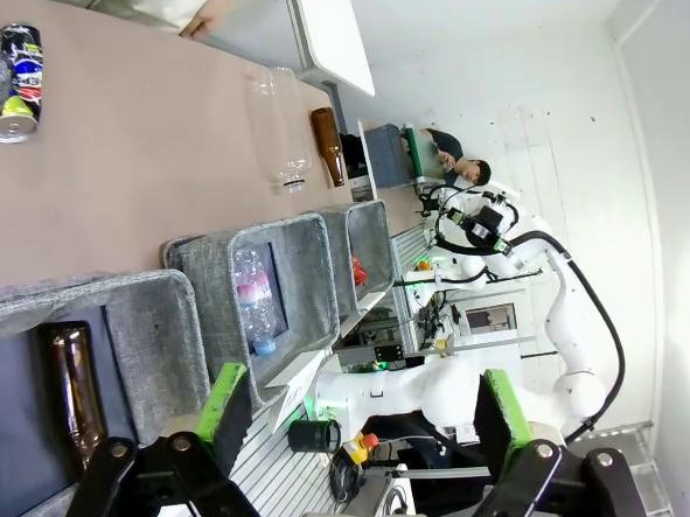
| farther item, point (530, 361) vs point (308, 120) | point (530, 361) |
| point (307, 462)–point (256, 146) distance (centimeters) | 74.1 |
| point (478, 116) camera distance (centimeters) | 284.7 |
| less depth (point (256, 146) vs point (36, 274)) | point (36, 274) |
